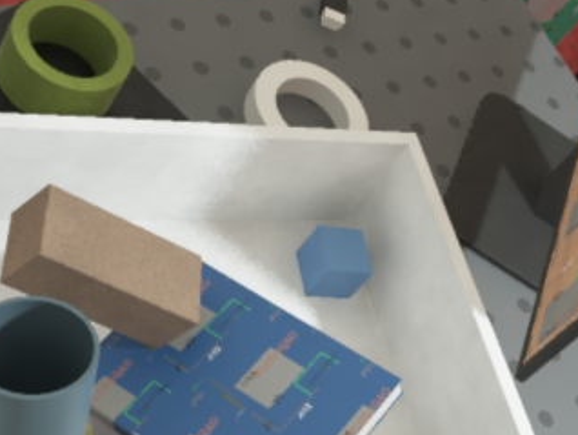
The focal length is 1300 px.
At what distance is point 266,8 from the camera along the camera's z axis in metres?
1.272

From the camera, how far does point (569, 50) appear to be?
275.3 cm

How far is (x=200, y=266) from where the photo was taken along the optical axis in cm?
91.7

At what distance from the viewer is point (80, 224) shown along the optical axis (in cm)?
85.6

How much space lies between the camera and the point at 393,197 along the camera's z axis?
3.578 ft

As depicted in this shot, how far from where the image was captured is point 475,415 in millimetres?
997

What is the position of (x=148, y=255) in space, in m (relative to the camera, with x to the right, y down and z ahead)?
(-0.094, 0.025, 0.886)

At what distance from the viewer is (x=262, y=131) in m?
1.005

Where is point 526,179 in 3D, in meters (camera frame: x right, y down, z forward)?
(0.238, -0.038, 1.290)

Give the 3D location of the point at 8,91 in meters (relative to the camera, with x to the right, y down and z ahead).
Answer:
(-0.227, -0.102, 1.066)

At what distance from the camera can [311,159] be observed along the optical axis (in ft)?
3.444

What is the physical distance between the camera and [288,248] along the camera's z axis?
1.110 m
